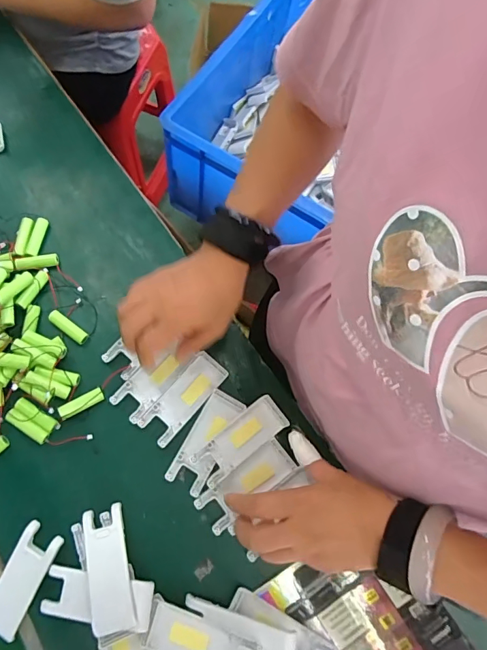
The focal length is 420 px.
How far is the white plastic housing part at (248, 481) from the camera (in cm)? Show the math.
Edge pixels: (212, 529), (292, 459)
Real size ≈ 10.9 cm
Size in pixels = sqrt((292 - 212)^2 + (529 - 459)^2) = 106 px
Depth = focal length * real size / size in pixels = 420 * 10.9 / 106 = 43.2 cm
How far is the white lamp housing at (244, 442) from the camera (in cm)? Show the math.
Edge pixels: (201, 461), (274, 402)
Real size ≈ 9.7 cm
Size in pixels = sqrt((274 - 201)^2 + (461 - 402)^2) = 94 px
Depth = focal length * real size / size in pixels = 420 * 9.7 / 94 = 43.3 cm
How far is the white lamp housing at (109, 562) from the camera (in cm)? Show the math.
Edge pixels: (91, 511), (108, 637)
Real size ≈ 11.9 cm
Size in pixels = sqrt((108 - 91)^2 + (637 - 511)^2) = 127 px
Depth = focal length * real size / size in pixels = 420 * 11.9 / 127 = 39.4 cm
